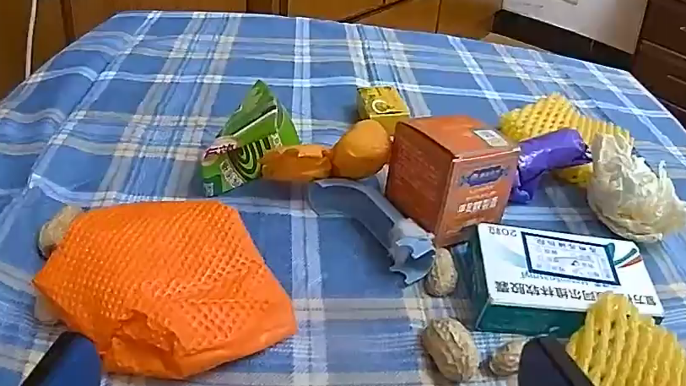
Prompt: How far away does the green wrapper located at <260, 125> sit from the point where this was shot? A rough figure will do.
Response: The depth is 24 centimeters.

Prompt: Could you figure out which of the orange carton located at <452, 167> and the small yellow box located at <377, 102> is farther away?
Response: The small yellow box is more distant.

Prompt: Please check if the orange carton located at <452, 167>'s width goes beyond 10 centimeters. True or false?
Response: False

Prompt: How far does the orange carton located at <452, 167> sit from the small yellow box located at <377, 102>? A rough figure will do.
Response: I get 13 centimeters.

